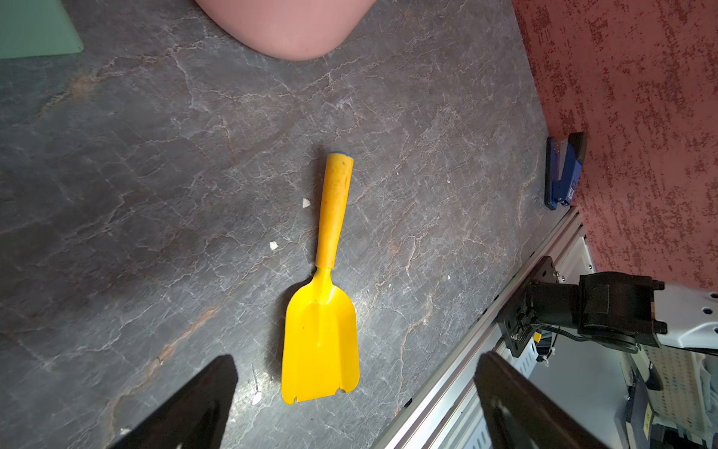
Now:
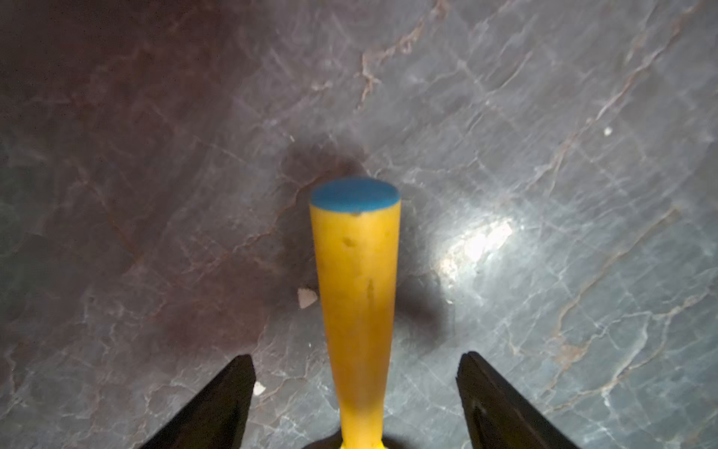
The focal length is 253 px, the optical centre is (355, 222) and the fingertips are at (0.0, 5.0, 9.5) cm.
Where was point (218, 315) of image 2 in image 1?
[265, 201]
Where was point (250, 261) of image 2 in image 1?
[286, 181]
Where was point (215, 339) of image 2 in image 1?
[260, 213]
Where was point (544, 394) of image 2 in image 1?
[388, 267]
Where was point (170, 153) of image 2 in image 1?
[266, 130]
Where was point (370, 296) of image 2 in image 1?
[345, 183]
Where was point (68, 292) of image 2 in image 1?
[188, 170]
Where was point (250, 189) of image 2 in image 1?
[293, 154]
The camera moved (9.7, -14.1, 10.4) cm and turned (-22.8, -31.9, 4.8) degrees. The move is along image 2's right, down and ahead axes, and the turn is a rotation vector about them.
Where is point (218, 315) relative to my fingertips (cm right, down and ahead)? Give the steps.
Same point in image 1: (265, 201)
Lens distortion: small
Without the rotation = (265, 201) rotated by (22.8, 31.9, -4.8) degrees = (404, 93)
Parallax in y = 93 - 315 = -222 px
Pixels from centre = 93 - 222 = -129 px
Depth = (focal length · move down - pixels from centre · move ahead) / parallax = (253 · (-14.1) - (-129) · 10.4) / (-222) = (-3567.3 - (-1341.6)) / (-222) = -2225.7 / (-222) = 10.0 cm
Right of the camera ≈ -5.5 cm
Down from the camera ≈ 3.4 cm
From the fingertips = (right, down, depth) - fingertips = (-5.5, 3.4, 10.0) - (0.0, 5.0, 9.5) = (-5.5, -1.6, 0.5) cm
Between the fingers? no
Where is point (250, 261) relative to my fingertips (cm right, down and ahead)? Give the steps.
Same point in image 1: (286, 181)
Lens distortion: small
Without the rotation = (286, 181) rotated by (22.8, 31.9, -4.8) degrees = (424, 62)
Parallax in y = 62 - 261 = -199 px
Pixels from centre = 62 - 222 = -160 px
Depth = (focal length · move down - pixels from centre · move ahead) / parallax = (253 · (-14.1) - (-160) · 10.4) / (-199) = (-3567.3 - (-1664)) / (-199) = -1903.3 / (-199) = 9.6 cm
Right of the camera = (x - centre x) · depth / focal length = (250 - 355) · 9.6 / 253 = -4.0 cm
Down from the camera = (y - centre y) · depth / focal length = (261 - 222) · 9.6 / 253 = 1.5 cm
From the fingertips = (right, down, depth) - fingertips = (-4.0, 1.5, 9.6) - (0.0, 5.0, 9.5) = (-4.0, -3.5, 0.1) cm
Between the fingers? no
